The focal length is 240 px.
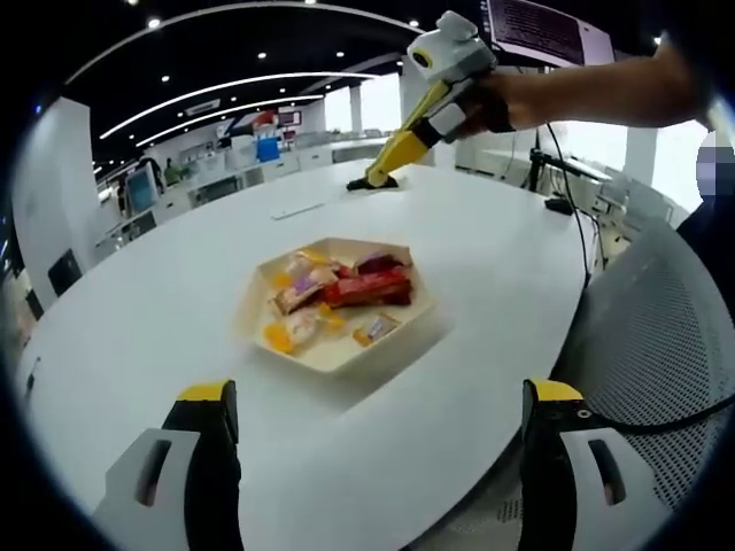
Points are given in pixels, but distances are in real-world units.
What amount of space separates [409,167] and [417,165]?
0.178ft

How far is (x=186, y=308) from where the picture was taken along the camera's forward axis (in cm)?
27.8

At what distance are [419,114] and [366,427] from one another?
283mm

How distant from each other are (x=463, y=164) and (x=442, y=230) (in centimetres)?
459.9

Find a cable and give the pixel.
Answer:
(582, 235)

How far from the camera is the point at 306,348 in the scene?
21.0 cm

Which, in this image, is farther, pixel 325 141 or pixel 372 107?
pixel 372 107

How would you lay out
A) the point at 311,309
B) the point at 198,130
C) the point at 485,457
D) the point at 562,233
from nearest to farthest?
the point at 485,457 < the point at 311,309 < the point at 562,233 < the point at 198,130

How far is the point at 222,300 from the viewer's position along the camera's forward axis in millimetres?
292

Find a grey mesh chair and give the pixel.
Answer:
(655, 333)

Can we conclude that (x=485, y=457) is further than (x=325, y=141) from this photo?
No

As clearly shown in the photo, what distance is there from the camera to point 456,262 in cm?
33.8

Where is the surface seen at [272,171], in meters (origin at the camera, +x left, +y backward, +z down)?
(1.038, -2.093, -1.071)

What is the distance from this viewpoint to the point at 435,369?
19.9 centimetres

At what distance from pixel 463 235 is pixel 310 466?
0.403 meters

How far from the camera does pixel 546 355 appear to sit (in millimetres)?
193

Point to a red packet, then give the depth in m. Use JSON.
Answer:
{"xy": [370, 287], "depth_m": 0.247}

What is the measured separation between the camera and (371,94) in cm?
473.5

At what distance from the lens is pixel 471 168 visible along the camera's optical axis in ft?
13.419

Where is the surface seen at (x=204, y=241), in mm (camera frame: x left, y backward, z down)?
(417, -477, -91)
